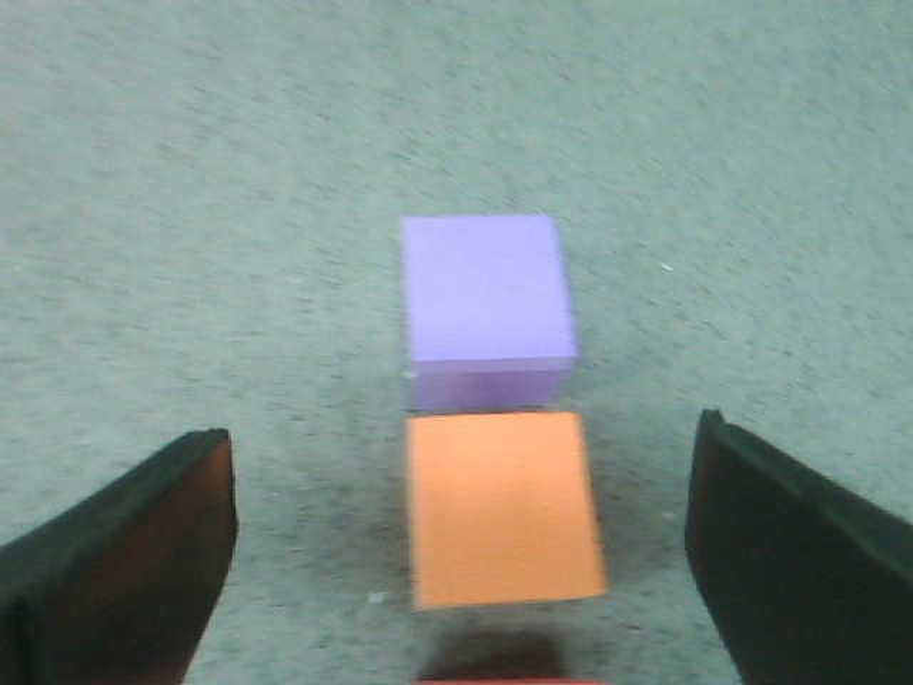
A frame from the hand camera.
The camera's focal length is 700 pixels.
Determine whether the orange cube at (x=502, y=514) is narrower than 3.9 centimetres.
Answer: No
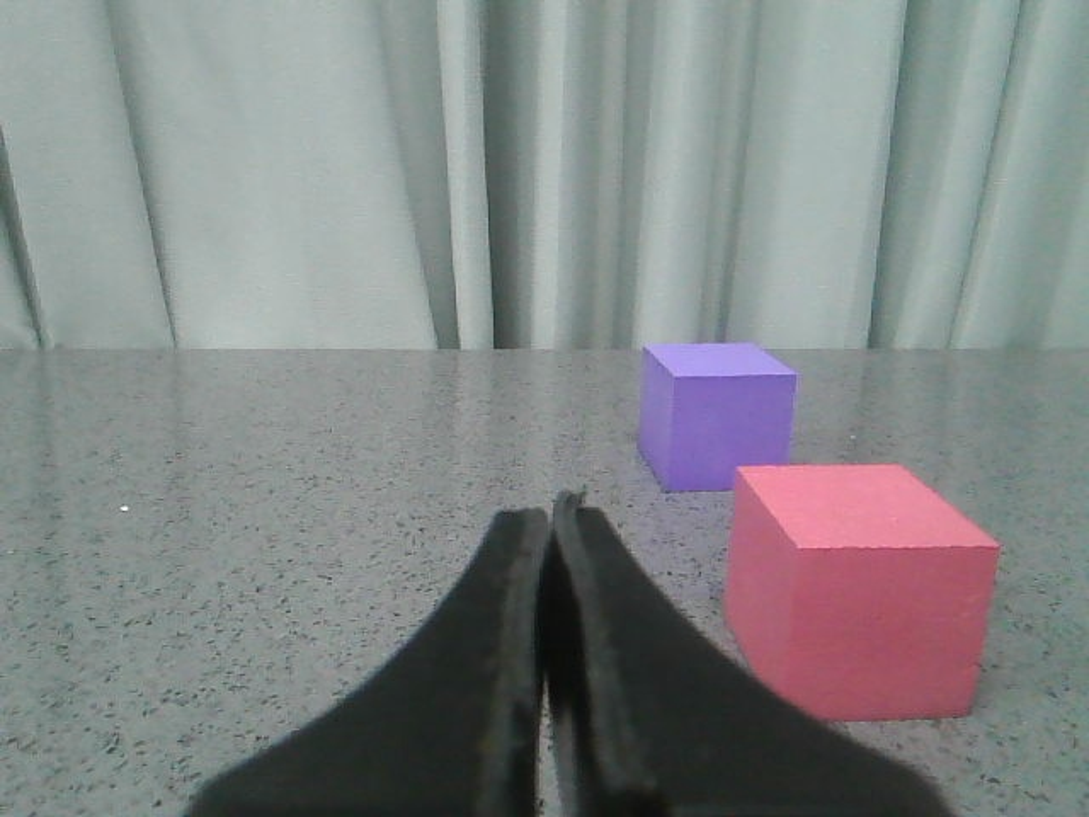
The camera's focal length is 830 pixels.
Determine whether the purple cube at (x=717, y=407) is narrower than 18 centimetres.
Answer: Yes
